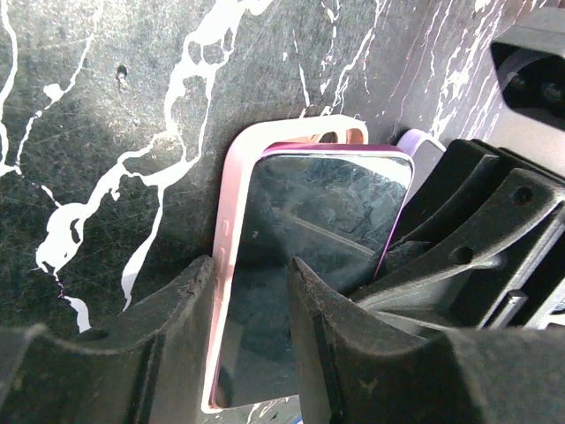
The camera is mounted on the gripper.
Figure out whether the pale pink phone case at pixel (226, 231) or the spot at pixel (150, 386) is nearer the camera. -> spot at pixel (150, 386)
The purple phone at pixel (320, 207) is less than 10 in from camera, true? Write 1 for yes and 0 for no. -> 1
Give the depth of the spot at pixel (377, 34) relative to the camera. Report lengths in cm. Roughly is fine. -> 16
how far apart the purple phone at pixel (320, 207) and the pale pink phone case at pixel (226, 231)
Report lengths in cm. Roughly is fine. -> 4
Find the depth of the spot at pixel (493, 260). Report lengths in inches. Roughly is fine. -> 7
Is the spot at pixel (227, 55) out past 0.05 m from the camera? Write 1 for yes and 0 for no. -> 1
